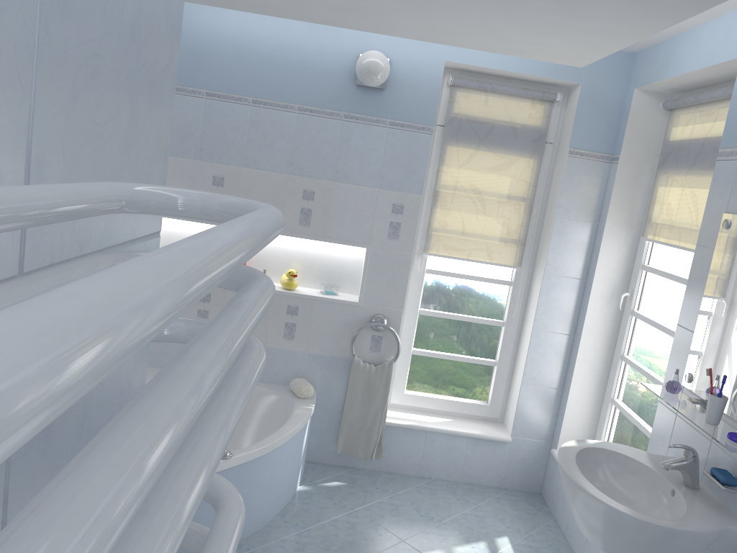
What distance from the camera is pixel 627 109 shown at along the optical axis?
3447 mm

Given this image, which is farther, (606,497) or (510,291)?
(510,291)

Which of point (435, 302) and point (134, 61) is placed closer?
point (134, 61)

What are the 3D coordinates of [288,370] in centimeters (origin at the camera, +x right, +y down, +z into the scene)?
(-47, 55, 373)

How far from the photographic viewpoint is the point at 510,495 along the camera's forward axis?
3.80 m

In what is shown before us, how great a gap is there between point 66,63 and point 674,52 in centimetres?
324

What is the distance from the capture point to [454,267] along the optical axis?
3854 millimetres

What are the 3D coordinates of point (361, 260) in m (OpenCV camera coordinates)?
(-0.04, -0.10, 3.82)

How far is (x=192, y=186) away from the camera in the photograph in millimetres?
3551

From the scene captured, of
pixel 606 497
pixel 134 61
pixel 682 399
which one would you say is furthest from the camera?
pixel 682 399

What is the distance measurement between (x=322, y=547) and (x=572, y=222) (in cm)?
218

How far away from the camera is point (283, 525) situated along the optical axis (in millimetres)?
3123

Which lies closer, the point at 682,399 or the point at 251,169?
the point at 682,399

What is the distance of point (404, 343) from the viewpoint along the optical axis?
3910 mm

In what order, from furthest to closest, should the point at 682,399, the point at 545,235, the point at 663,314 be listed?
the point at 545,235
the point at 663,314
the point at 682,399

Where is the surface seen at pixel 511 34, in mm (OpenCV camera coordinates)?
(597, -1009, 2668)

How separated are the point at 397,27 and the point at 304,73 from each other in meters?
0.78

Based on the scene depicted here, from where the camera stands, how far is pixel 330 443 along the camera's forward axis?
12.5ft

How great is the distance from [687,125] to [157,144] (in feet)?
10.4

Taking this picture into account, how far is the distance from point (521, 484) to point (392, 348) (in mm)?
1163

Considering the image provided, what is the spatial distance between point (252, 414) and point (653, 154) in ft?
8.66

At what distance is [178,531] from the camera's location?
19 centimetres

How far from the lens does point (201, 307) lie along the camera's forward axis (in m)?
3.66
